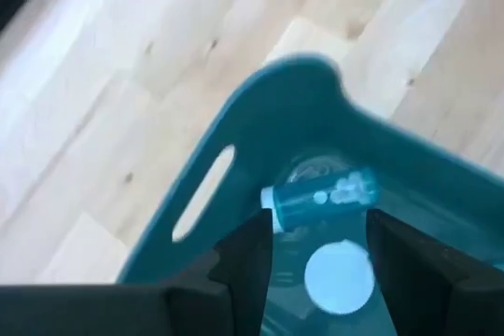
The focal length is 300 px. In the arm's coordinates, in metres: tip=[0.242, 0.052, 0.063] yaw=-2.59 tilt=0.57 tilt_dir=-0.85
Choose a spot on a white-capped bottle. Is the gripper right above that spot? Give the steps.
White-capped bottle: pixel (340, 276)
Where the gripper would land: (323, 228)
Error right in the image ~ 0.006 m
Error up in the image ~ -0.020 m
Image right, in the arm's axes = (cos(yaw), sin(yaw)) = (cos(-2.59), sin(-2.59)) = (-0.852, -0.524)
Image up, in the arm's axes = (-sin(yaw), cos(yaw)) = (0.524, -0.852)
Move = error right * image right + error up * image up = 0.006 * (-0.852, -0.524) + (-0.020) * (0.524, -0.852) = (-0.016, 0.014) m
New position = tip + move = (0.242, 0.052) + (-0.016, 0.014) = (0.226, 0.066) m
Distance to move = sqrt((-0.016)**2 + 0.014**2) = 0.021 m
Lined up (within 0.02 m)? 0.021 >= 0.02, so no
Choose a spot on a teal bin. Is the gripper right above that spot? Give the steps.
Teal bin: pixel (272, 98)
Where the gripper would land: (323, 228)
Error right in the image ~ -0.021 m
Error up in the image ~ 0.053 m
Image right, in the arm's axes = (cos(yaw), sin(yaw)) = (cos(-2.59), sin(-2.59)) = (-0.852, -0.524)
Image up, in the arm's axes = (-sin(yaw), cos(yaw)) = (0.524, -0.852)
Move = error right * image right + error up * image up = -0.021 * (-0.852, -0.524) + 0.053 * (0.524, -0.852) = (0.046, -0.034) m
New position = tip + move = (0.242, 0.052) + (0.046, -0.034) = (0.288, 0.018) m
Distance to move = sqrt(0.046**2 + (-0.034)**2) = 0.057 m
Lined up (within 0.02 m)? 0.057 >= 0.02, so no
